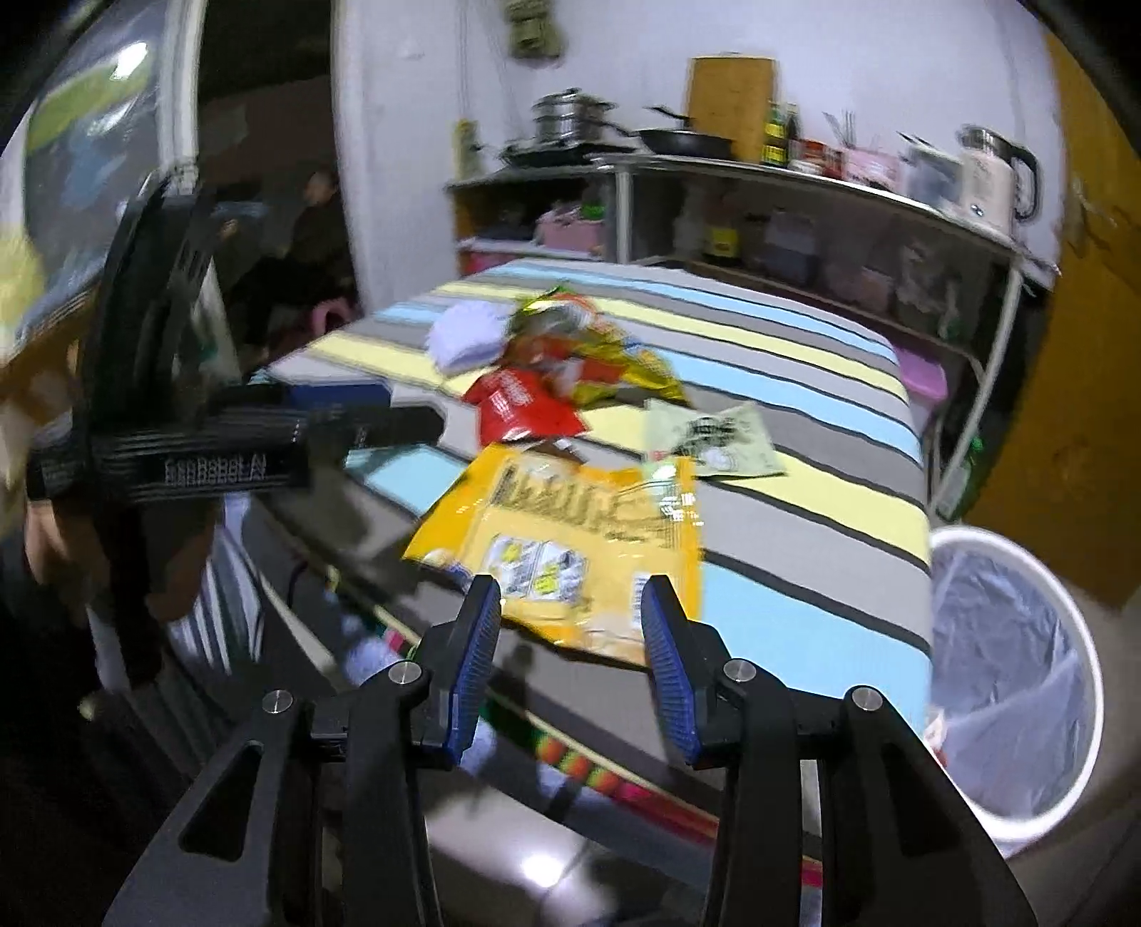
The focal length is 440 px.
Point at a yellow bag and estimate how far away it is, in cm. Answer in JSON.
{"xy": [571, 542], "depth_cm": 17.5}
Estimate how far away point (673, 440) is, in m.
0.241
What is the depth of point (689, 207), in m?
1.128
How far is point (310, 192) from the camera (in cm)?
142.6
